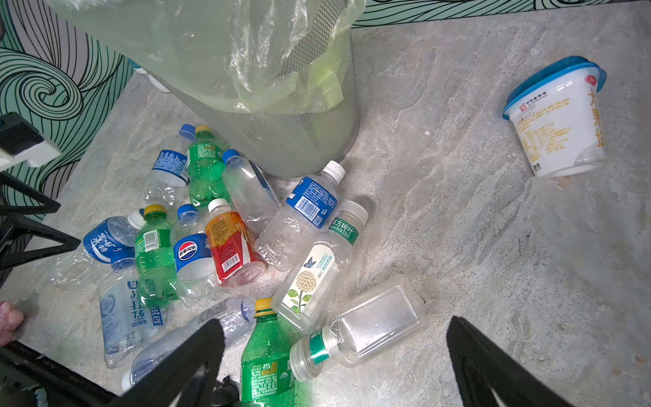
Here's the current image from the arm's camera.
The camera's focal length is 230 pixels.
Could you estimate how far the spot at pixel x=231, y=225 is from the camera?
A: 197 mm
B: 332 mm
C: 560 mm
B
Is the separation between the spot at pixel x=289, y=126 and the camera under 170 mm?
A: Yes
B: No
B
the depth at the spot at pixel x=159, y=216?
A: 147 mm
B: 90 mm
C: 399 mm
D: 243 mm
C
Estimate how far from the lens the spot at pixel x=230, y=230 is.
A: 614 mm
B: 173 mm
C: 326 mm
C
